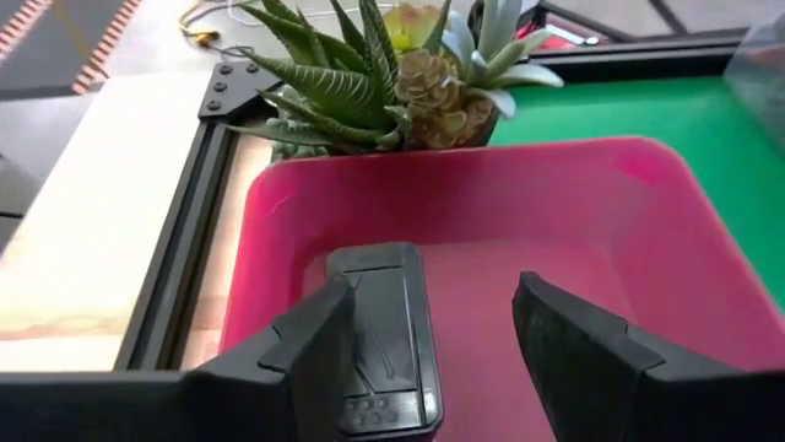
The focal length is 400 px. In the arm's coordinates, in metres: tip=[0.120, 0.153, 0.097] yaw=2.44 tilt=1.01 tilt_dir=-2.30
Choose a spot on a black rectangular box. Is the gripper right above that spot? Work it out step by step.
Black rectangular box: pixel (386, 332)
Spot straight below the gripper: (427, 316)
Offset right in the image ≈ -0.012 m
Offset up in the image ≈ -0.005 m
Image right, in the arm's axes = (cos(yaw), sin(yaw)) = (cos(2.44), sin(2.44)) = (-0.764, 0.645)
Image up, in the arm's axes = (-sin(yaw), cos(yaw)) = (-0.645, -0.764)
Move = offset right · image right + offset up · image up = -0.012 · (-0.764, 0.645) + (-0.005) · (-0.645, -0.764) = (0.012, -0.004) m
Target = tip + move = (0.120, 0.153) + (0.012, -0.004) = (0.132, 0.149) m
Distance to move = √(0.012² + (-0.004)²) = 0.013 m
Lined up (within 0.02 m)? 0.013 < 0.02, so yes
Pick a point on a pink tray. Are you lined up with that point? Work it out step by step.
Pink tray: pixel (687, 221)
Spot straight below the gripper: (427, 316)
Offset right in the image ≈ 0.117 m
Offset up in the image ≈ 0.054 m
Image right, in the arm's axes = (cos(yaw), sin(yaw)) = (cos(2.44), sin(2.44)) = (-0.764, 0.645)
Image up, in the arm's axes = (-sin(yaw), cos(yaw)) = (-0.645, -0.764)
Move = offset right · image right + offset up · image up = 0.117 · (-0.764, 0.645) + 0.054 · (-0.645, -0.764) = (-0.124, 0.034) m
Target = tip + move = (0.120, 0.153) + (-0.124, 0.034) = (-0.004, 0.187) m
Distance to move = √((-0.124)² + 0.034²) = 0.129 m
Lined up (within 0.02 m)? 0.129 ≥ 0.02, so no
